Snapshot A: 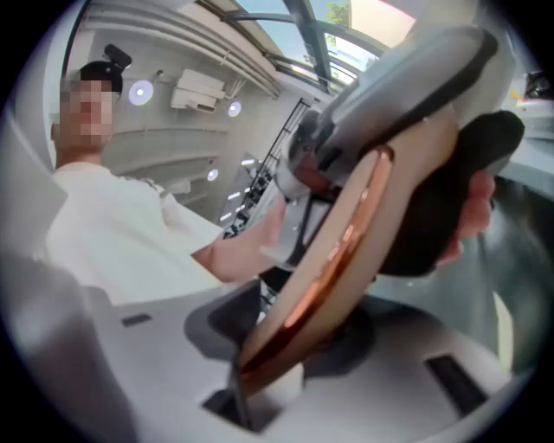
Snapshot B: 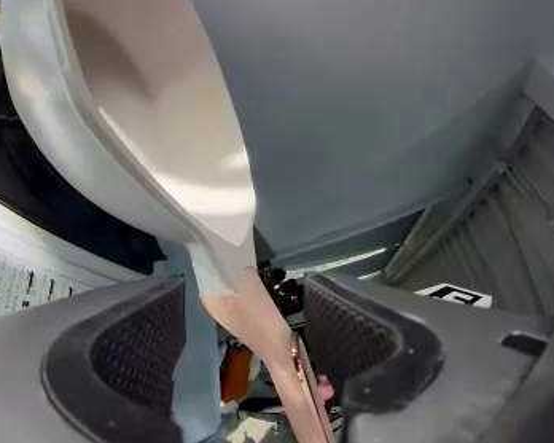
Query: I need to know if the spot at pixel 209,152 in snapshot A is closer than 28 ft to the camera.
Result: Yes
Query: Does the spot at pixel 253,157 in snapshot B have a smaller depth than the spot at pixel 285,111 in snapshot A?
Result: Yes
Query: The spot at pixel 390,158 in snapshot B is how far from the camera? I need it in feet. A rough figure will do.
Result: 4 ft
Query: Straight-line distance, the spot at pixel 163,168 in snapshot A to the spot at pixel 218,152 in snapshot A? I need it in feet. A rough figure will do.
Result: 10 ft
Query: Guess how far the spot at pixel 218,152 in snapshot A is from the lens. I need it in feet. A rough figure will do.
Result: 20 ft
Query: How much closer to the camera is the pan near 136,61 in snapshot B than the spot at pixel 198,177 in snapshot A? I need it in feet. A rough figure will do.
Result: 20 ft
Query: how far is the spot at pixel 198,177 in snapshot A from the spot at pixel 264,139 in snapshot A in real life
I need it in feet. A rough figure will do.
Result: 13 ft
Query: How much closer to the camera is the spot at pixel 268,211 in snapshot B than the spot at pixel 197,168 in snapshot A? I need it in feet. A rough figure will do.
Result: 14 ft
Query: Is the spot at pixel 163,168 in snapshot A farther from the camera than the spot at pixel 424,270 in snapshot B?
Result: Yes
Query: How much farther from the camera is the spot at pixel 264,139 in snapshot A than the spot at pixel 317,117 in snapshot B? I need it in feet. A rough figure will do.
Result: 15 ft
